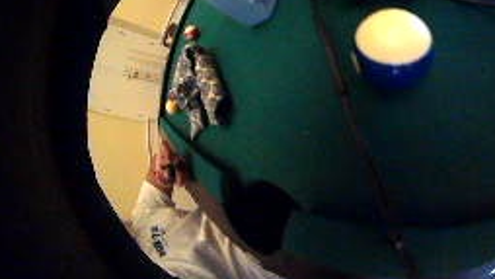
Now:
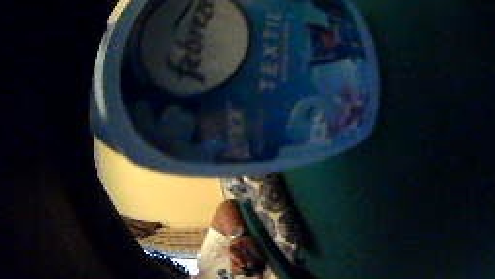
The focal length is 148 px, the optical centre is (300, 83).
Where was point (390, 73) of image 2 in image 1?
[278, 0]
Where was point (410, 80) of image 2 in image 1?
[282, 0]
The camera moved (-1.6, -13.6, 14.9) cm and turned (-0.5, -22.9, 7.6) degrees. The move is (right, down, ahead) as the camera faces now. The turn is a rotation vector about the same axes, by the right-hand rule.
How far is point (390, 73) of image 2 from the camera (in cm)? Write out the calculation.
In image 1: (278, 0)
Lens distortion: too large to triangulate
Depth by eye ≈ 7.6 cm
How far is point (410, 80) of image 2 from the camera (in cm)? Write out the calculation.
In image 1: (282, 0)
Lens distortion: too large to triangulate
Depth by eye ≈ 6.6 cm
